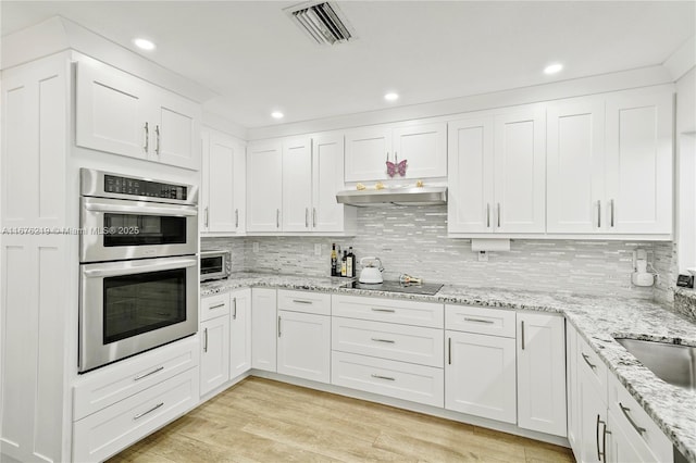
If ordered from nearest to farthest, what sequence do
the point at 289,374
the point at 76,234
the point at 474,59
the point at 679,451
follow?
the point at 679,451 < the point at 76,234 < the point at 474,59 < the point at 289,374

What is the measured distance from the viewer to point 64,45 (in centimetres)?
184

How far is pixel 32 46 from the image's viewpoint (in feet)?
6.28

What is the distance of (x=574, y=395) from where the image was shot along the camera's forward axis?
2.06 meters

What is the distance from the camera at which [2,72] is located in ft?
6.72

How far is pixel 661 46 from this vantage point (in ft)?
6.63

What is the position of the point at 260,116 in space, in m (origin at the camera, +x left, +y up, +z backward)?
(0.83, 1.08, -3.30)

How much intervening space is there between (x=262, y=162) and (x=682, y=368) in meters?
3.42

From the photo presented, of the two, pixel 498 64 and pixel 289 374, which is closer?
pixel 498 64

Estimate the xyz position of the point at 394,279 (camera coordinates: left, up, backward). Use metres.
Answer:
(-0.45, -0.47, -3.37)

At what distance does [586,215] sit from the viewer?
247 cm

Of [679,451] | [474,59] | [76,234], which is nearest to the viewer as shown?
[679,451]

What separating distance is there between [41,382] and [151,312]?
0.61 m

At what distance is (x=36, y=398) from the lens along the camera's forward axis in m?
1.91

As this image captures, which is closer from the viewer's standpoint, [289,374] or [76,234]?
[76,234]

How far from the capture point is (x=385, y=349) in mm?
2783

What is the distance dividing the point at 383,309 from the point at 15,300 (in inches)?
91.4

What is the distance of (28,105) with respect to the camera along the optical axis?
195 cm

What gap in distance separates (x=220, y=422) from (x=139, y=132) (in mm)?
2101

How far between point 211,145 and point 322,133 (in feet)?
3.41

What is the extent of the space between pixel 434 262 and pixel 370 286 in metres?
0.64

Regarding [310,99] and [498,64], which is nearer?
[498,64]

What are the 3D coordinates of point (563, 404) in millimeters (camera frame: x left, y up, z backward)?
(-1386, -1114, -2244)
